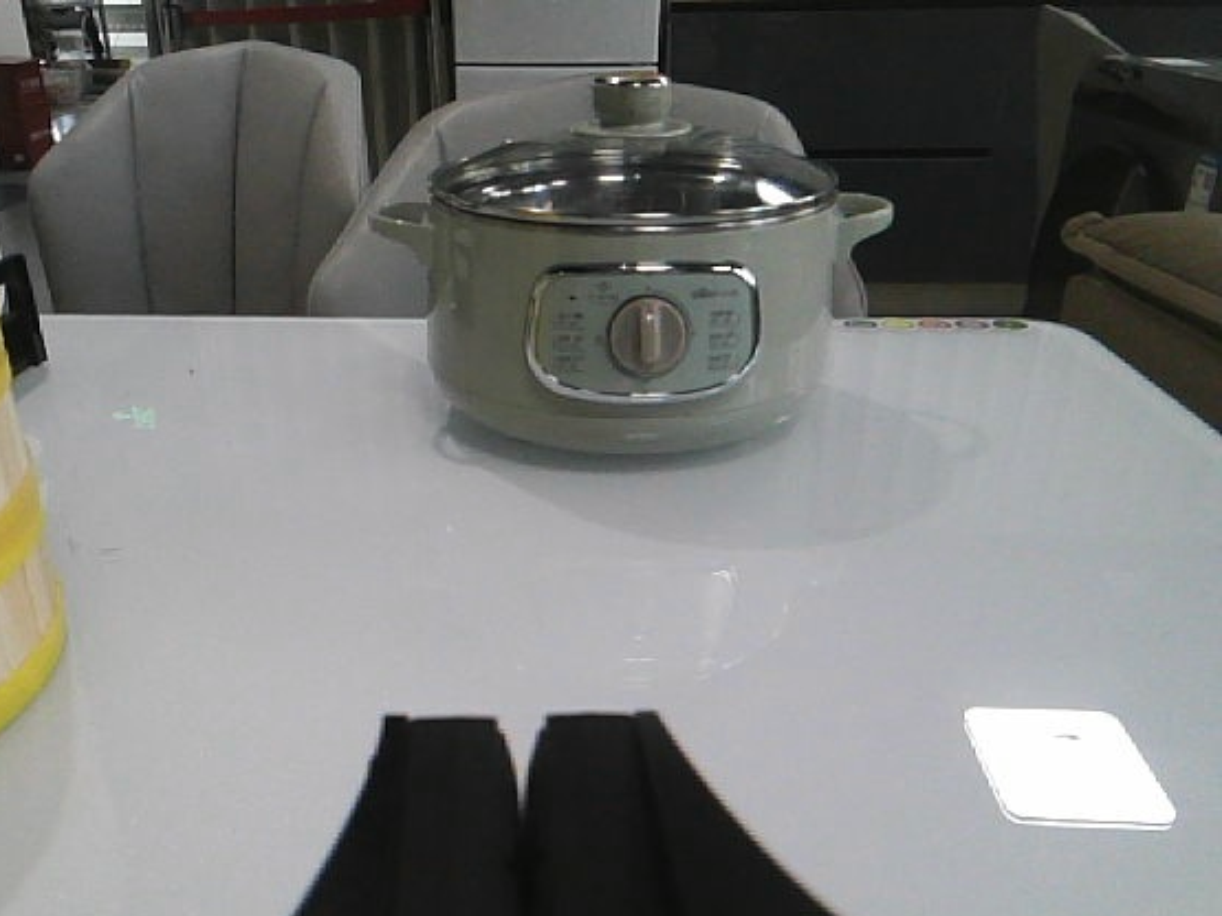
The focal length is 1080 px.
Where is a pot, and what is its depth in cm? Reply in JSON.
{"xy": [633, 269], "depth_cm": 54.6}
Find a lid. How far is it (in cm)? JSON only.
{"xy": [637, 170], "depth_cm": 59.8}
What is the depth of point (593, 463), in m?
0.624
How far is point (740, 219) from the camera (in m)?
0.552
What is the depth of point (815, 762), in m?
0.389
